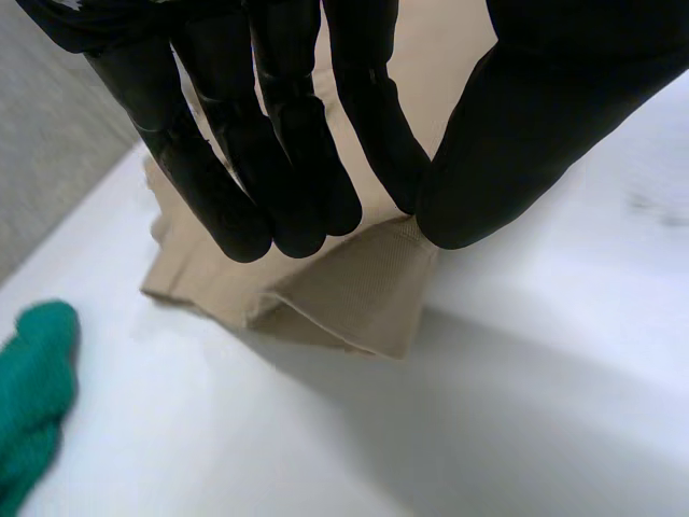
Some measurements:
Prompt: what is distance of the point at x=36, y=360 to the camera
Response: 11.8 inches

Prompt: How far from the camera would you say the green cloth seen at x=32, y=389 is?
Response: 11.5 inches

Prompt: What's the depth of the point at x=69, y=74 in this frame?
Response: 22.4 inches

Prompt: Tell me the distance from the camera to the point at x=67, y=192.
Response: 23.6 inches

